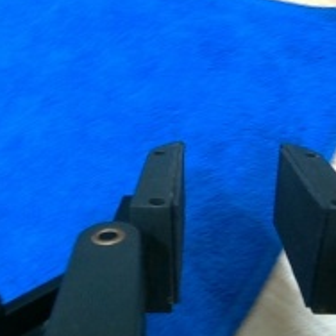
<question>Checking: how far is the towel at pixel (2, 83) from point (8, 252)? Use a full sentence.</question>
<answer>Measured in 3D, the distance from the towel at pixel (2, 83) to point (8, 252) is 8.5 cm.</answer>
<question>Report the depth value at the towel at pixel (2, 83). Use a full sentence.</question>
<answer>The picture puts the towel at pixel (2, 83) at a depth of 16.8 cm.</answer>
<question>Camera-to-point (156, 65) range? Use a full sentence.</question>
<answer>The camera sees point (156, 65) at a depth of 16.0 cm.</answer>
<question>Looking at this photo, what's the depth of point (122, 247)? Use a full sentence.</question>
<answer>By my estimate, point (122, 247) is 6.6 cm from the camera.</answer>
